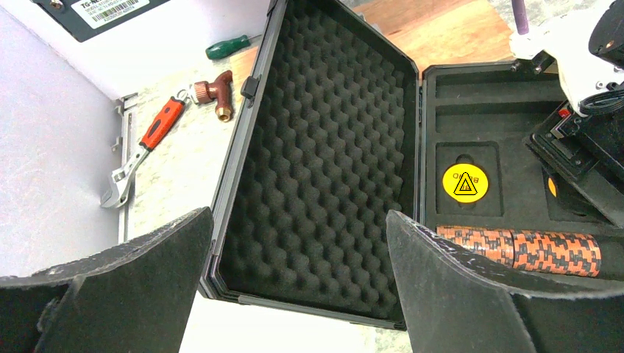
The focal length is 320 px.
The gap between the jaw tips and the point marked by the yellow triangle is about two hundred eighty-three millimetres.
